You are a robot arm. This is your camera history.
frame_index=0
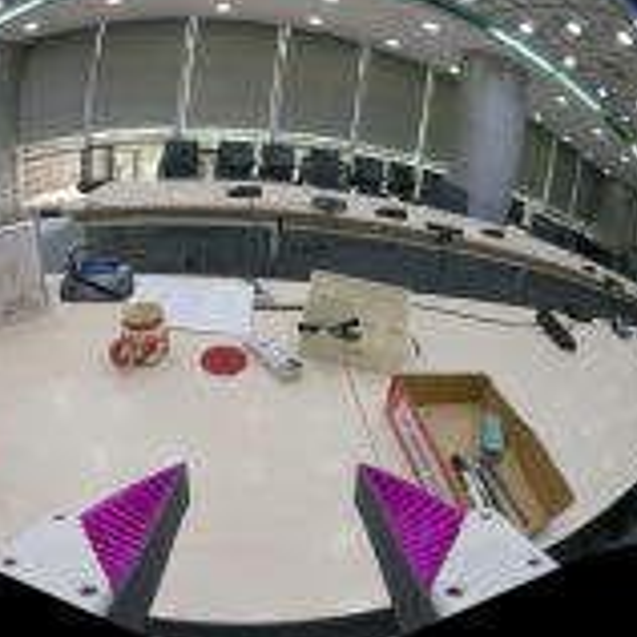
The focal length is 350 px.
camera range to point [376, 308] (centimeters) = 73.9
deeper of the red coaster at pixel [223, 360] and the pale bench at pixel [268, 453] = red coaster
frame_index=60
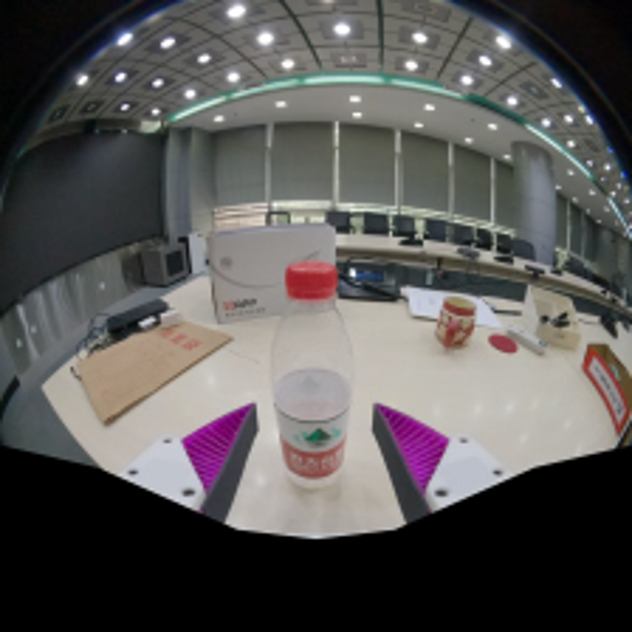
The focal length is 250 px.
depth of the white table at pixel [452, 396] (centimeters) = 34.5
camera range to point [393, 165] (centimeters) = 445.5
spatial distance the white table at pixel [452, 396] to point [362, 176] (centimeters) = 528.3
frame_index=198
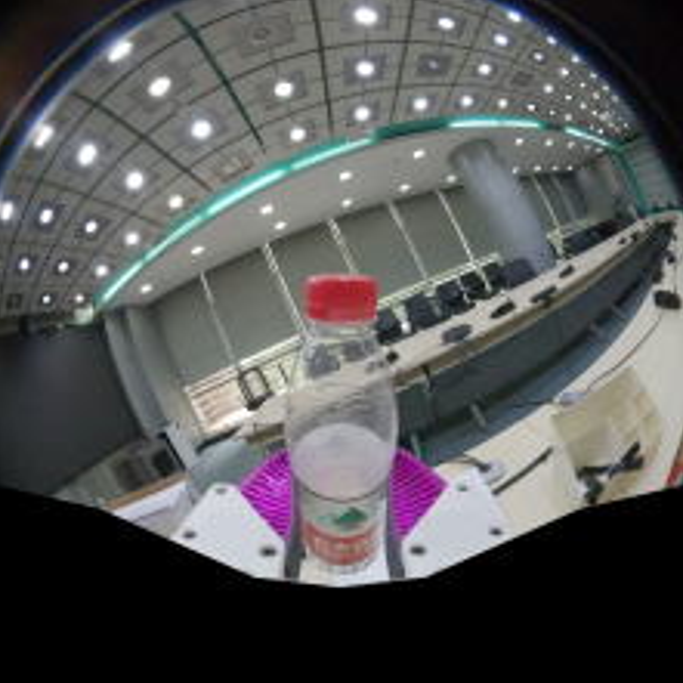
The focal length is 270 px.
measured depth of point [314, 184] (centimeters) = 331.3
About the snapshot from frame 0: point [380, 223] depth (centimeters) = 198.8
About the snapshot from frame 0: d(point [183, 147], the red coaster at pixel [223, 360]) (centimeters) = 465.1
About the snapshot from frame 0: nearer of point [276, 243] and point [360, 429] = point [360, 429]
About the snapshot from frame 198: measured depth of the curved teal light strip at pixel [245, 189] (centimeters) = 287.8
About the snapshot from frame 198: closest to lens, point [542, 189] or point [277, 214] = point [277, 214]
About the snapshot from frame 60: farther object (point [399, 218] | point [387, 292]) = point [399, 218]
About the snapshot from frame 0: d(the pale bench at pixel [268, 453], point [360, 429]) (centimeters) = 16.1
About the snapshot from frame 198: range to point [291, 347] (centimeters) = 497.4
